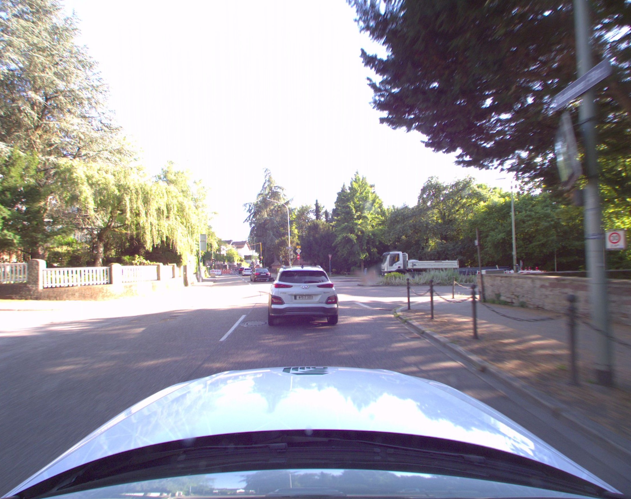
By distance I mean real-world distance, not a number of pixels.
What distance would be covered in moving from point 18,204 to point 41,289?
4252mm

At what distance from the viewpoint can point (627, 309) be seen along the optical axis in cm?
595

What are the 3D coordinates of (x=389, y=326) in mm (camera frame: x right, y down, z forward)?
(1803, 1878, 6799)

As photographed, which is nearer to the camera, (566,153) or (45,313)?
(566,153)

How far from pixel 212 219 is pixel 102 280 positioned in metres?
25.5

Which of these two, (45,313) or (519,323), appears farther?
(45,313)

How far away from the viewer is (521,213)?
26.6 meters

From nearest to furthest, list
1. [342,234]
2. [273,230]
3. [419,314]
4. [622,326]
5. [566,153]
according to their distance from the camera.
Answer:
[566,153] < [622,326] < [419,314] < [342,234] < [273,230]

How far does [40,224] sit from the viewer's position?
12.0 m

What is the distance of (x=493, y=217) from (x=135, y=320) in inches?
1282

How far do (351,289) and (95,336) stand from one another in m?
14.1

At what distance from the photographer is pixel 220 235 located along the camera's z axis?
123 ft

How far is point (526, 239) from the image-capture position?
28.1m

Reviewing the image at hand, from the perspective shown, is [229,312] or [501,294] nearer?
[229,312]

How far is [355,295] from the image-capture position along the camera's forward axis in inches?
576

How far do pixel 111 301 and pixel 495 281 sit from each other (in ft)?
52.4

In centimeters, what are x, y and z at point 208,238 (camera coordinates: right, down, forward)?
(-1506, -150, 3778)

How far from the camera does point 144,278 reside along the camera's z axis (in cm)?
1458

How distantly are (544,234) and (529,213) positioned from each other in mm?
2285

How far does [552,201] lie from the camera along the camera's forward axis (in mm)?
9452

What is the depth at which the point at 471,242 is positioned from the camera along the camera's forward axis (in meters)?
32.6

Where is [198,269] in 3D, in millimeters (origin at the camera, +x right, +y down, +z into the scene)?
(-15024, 2498, 34431)

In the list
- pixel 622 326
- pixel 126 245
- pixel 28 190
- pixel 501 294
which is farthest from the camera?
pixel 126 245
